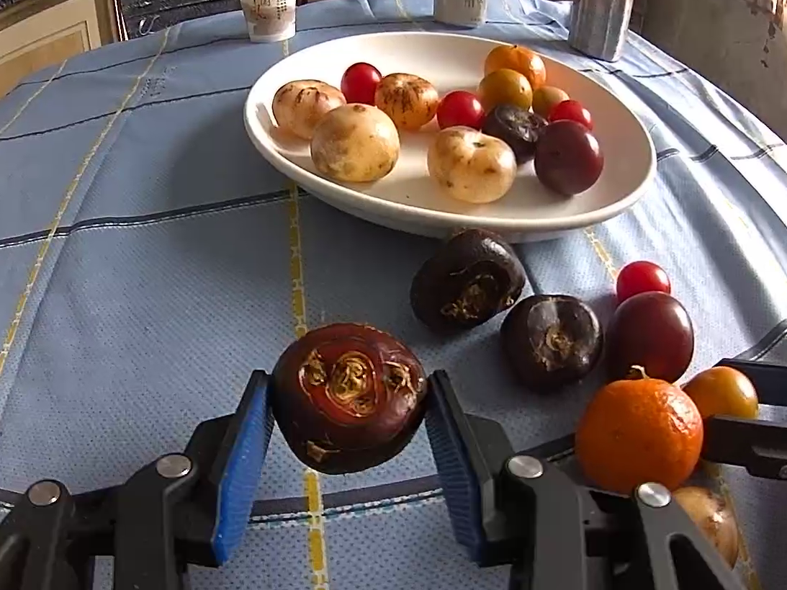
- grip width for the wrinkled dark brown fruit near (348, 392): 4 centimetres
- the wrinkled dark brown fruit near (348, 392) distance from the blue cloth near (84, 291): 17 centimetres
